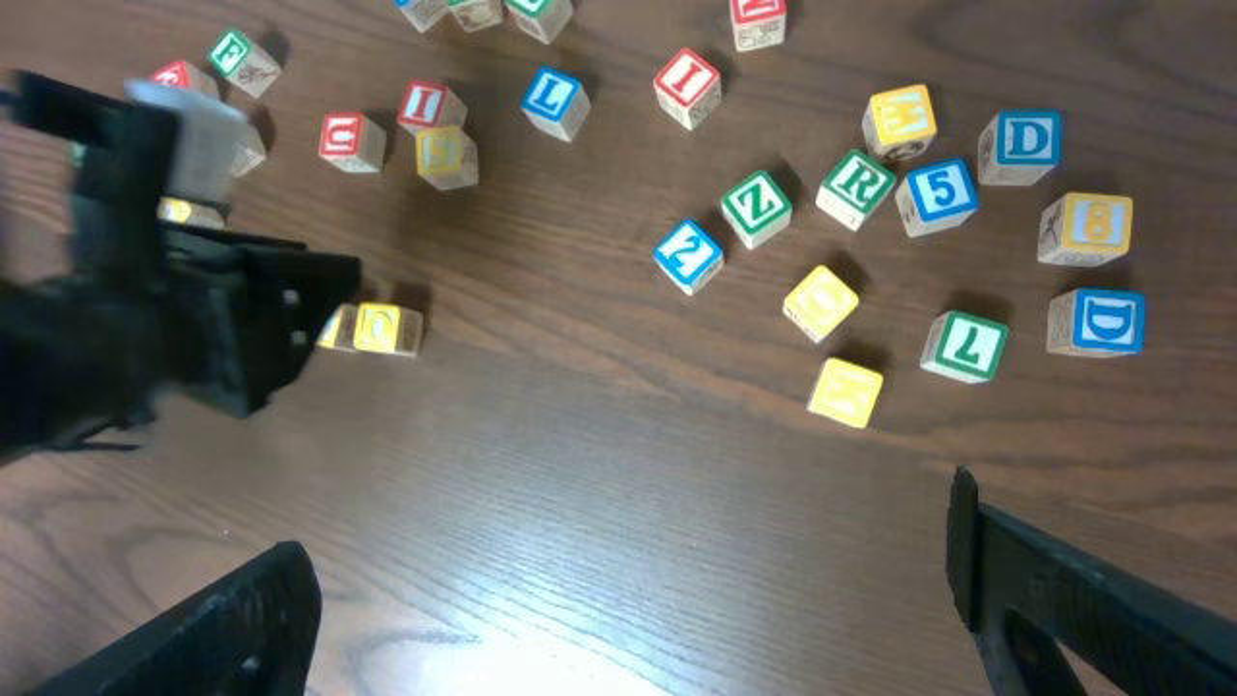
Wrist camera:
Reading the scene left to right like a line of text, which comes first, the block at column 1089, row 219 or the yellow cube at column 847, row 385?
the yellow cube
If you stood behind the lens, would the block at column 1089, row 219 be on your right compared to the yellow cube at column 847, row 385?
yes
Sorting by position in the frame with the highest in the image listed first, which of the block at column 1089, row 219 or the yellow cube at column 847, row 385 comes first?
the block
